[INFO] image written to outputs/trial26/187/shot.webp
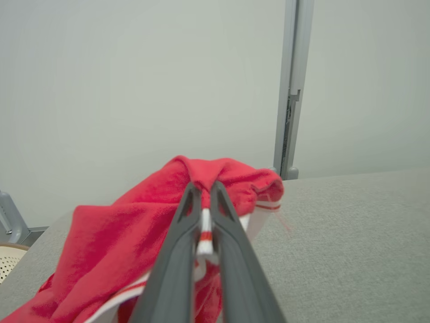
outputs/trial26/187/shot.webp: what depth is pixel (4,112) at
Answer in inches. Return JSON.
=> {"result_in": 24.6}
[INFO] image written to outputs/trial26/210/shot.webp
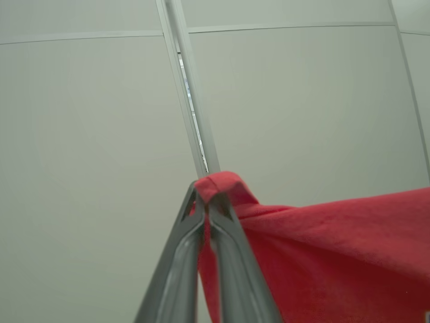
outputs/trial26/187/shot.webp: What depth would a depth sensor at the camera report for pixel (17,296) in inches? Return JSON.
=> {"result_in": 9.8}
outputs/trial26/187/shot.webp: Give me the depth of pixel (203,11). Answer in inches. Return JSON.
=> {"result_in": 23.0}
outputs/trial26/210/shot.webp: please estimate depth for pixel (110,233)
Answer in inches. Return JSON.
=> {"result_in": 22.3}
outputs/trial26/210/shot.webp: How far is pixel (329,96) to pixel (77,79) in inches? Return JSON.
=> {"result_in": 34.4}
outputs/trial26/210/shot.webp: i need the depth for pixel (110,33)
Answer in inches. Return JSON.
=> {"result_in": 24.3}
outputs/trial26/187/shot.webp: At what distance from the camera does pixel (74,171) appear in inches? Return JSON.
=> {"result_in": 28.7}
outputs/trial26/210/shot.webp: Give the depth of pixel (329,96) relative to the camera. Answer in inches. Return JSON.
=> {"result_in": 34.7}
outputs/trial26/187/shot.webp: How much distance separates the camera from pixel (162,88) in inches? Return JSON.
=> {"result_in": 25.6}
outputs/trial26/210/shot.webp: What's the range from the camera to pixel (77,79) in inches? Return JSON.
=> {"result_in": 22.7}
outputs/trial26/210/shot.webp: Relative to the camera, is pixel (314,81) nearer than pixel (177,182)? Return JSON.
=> {"result": false}
